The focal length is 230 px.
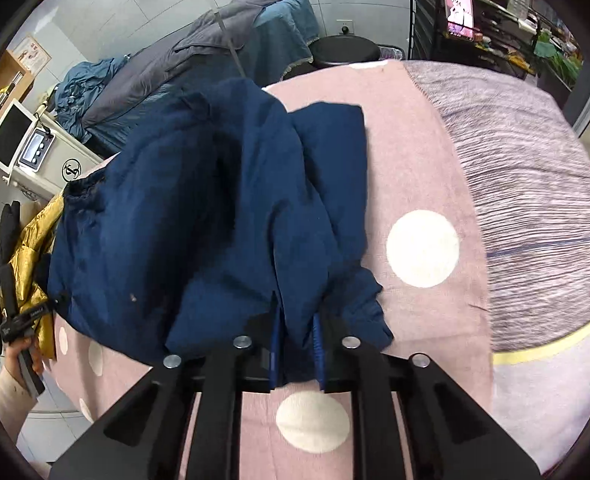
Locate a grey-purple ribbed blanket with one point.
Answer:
(528, 183)

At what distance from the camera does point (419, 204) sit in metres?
0.187

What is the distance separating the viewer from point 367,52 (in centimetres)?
65.5

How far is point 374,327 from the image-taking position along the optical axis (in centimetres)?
16.3

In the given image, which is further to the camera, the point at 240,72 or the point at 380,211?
the point at 240,72

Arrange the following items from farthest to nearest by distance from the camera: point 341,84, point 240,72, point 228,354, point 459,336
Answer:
point 240,72 > point 341,84 > point 459,336 > point 228,354

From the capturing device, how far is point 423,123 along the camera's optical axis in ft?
0.666

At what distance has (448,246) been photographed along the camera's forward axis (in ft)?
0.545

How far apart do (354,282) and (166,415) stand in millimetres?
149

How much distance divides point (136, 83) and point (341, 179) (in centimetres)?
110.9

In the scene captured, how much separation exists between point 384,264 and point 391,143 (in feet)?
0.426

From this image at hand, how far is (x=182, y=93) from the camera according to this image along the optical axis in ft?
2.343

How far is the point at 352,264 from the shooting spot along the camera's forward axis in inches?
6.64

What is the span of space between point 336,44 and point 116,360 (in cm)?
122.2

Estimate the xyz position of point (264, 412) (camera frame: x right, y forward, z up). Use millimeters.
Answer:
(-29, 175, -167)

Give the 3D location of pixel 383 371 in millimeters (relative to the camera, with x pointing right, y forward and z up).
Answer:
(28, 61, -42)

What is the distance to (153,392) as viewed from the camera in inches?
2.06

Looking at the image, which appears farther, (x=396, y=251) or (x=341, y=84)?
(x=341, y=84)
